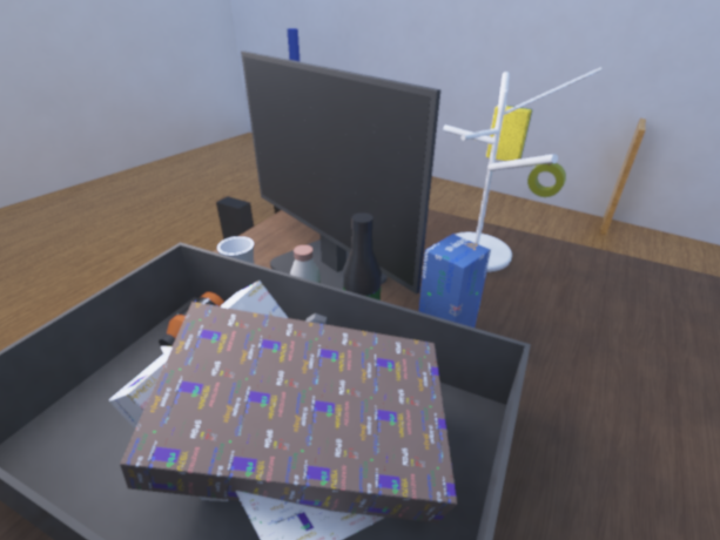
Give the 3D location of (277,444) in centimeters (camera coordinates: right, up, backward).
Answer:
(-7.8, -16.5, -39.5)

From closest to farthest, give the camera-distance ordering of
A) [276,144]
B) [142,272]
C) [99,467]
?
[99,467]
[142,272]
[276,144]

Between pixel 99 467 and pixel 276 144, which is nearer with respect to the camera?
pixel 99 467

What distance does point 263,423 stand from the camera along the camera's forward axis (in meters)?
0.407

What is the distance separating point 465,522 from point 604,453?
8.52 inches

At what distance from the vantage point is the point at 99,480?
0.506m

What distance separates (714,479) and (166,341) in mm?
762

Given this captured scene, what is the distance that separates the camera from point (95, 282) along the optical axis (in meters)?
2.370

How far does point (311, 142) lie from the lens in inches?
29.50

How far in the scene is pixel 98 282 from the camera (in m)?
2.370

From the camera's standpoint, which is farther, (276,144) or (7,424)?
(276,144)

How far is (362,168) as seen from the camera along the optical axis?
0.668 m

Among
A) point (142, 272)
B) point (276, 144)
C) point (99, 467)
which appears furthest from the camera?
point (276, 144)

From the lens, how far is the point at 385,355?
504 mm

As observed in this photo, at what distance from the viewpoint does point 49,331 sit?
569 millimetres

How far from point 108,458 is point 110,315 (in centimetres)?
21.8

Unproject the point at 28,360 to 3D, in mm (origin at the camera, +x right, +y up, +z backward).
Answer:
(-439, -120, -553)

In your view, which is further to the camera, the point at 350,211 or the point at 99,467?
the point at 350,211

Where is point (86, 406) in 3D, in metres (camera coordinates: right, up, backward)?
(-0.391, -0.195, -0.595)

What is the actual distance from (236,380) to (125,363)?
340 millimetres

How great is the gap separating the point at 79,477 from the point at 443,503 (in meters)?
0.439

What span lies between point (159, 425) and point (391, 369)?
248mm

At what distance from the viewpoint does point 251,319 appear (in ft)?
1.628
